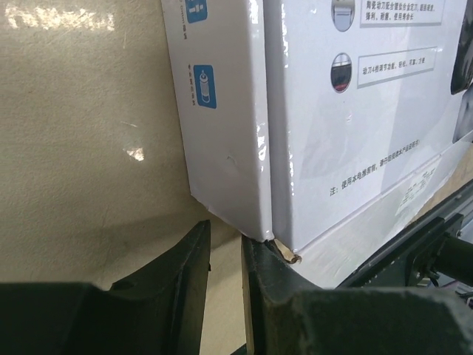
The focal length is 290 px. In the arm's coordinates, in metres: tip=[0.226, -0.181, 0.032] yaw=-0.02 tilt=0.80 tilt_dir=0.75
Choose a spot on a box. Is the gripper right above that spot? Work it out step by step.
Box: pixel (216, 37)
Going straight down, the gripper lands at: (201, 211)
Gap right in the image ≈ -0.020 m (measured parallel to the ground, though from here the point appears right of the landing spot)
Gap up in the image ≈ 0.085 m
Image right, in the arm's axes = (cos(yaw), sin(yaw)) = (cos(-0.02), sin(-0.02)) = (1.000, -0.020)
Image up, in the arm's axes = (-sin(yaw), cos(yaw)) = (0.020, 1.000)
Move = gap right · image right + gap up · image up = -0.020 · (1.000, -0.020) + 0.085 · (0.020, 1.000) = (-0.018, 0.085) m
Target = tip + move = (0.226, -0.181) + (-0.018, 0.085) = (0.208, -0.096) m
Distance to move = √((-0.018)² + 0.085²) = 0.087 m
Lined up (within 0.02 m)? 0.087 ≥ 0.02, so no
